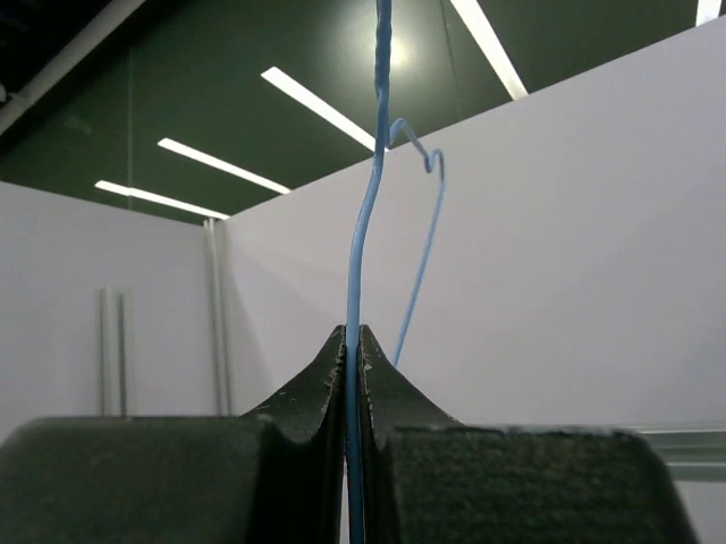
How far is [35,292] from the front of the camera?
66.2cm

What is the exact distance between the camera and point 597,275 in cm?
58.0

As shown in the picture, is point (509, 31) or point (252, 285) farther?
point (509, 31)

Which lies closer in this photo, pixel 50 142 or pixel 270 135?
pixel 270 135

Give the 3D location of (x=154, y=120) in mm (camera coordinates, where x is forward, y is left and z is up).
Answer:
(1815, 857, 640)

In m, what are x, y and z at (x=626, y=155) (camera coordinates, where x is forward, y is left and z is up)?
(0.564, -0.338, 0.154)

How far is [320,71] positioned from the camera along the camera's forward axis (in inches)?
54.73

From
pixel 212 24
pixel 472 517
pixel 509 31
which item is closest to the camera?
pixel 472 517

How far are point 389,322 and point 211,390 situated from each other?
17.13 inches

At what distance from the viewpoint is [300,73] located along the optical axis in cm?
143.2

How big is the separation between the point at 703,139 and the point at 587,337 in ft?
0.89

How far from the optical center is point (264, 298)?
35.80 inches

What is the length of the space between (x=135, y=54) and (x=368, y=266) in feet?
5.80

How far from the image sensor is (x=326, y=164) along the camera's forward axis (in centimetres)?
140.1

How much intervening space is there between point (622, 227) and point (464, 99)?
24.06 inches

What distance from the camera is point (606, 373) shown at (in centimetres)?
56.6

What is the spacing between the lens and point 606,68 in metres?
0.58
